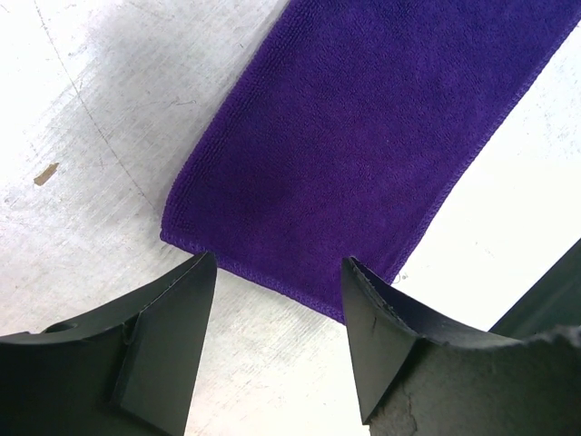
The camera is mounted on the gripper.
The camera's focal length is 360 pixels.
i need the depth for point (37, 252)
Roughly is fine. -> 16 cm
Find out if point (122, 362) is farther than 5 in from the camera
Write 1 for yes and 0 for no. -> 0
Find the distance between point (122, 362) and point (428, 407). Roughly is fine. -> 6 cm
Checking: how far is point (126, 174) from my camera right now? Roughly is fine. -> 16 cm
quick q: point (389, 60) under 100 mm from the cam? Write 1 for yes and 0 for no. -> 0
